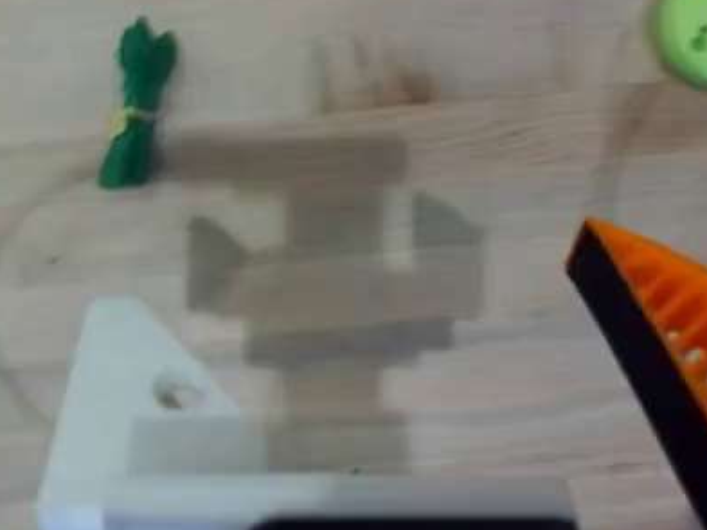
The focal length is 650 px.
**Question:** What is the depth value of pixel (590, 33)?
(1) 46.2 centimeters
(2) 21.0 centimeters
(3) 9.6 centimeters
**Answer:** 1

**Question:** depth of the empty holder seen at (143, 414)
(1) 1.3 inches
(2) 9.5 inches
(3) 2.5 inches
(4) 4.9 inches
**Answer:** 4

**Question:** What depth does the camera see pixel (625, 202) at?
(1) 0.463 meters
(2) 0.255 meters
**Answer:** 1

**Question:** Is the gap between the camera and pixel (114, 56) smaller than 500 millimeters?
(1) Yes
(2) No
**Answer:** 1

